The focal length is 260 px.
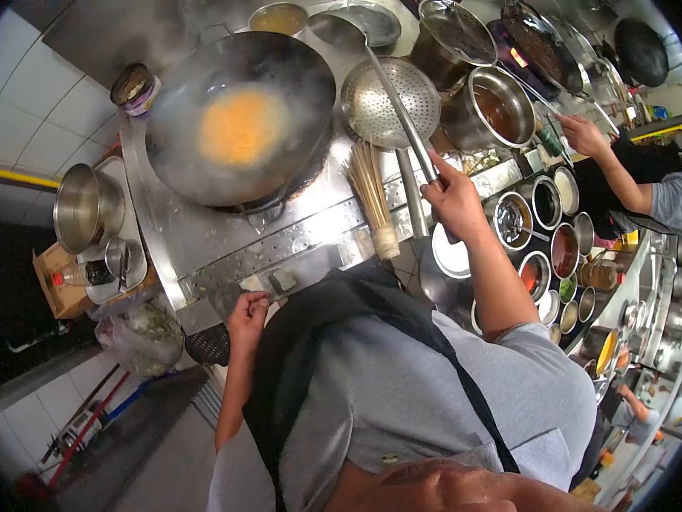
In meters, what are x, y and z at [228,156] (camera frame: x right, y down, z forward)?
(-0.258, -0.226, 0.531)

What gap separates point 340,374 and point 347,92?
60.7cm

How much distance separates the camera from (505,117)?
0.623 metres

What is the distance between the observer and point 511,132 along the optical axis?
2.092ft

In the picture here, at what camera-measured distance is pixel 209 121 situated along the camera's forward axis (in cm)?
51.2

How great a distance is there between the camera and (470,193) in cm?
34.4

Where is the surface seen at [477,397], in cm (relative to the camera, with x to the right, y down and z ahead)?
(11.1, 11.6, 16.9)

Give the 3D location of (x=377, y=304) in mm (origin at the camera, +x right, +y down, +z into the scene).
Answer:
(46, 60, 320)

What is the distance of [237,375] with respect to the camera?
400 millimetres

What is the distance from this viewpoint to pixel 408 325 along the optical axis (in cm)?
27.4

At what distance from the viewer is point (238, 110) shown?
0.522 meters

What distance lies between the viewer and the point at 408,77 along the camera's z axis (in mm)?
566

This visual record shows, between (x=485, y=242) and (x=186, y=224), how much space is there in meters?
0.701

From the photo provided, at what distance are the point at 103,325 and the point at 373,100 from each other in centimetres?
138.2

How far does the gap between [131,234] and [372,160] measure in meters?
0.731

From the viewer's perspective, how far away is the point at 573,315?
636 mm
